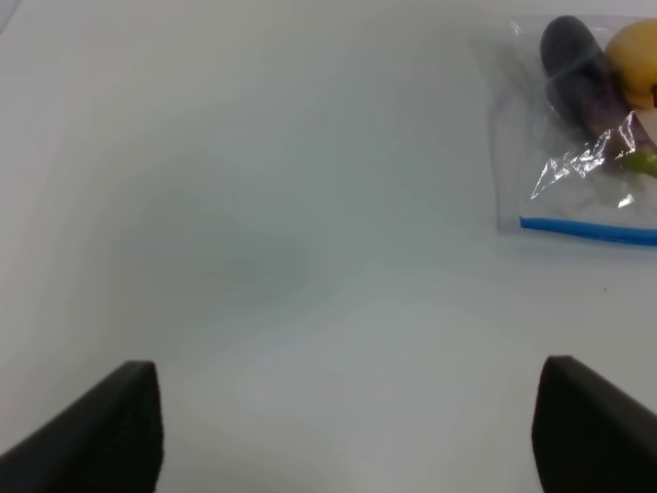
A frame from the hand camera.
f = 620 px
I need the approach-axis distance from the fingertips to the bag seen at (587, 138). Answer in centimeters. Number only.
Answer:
39.3
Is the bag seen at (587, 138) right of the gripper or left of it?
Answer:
right
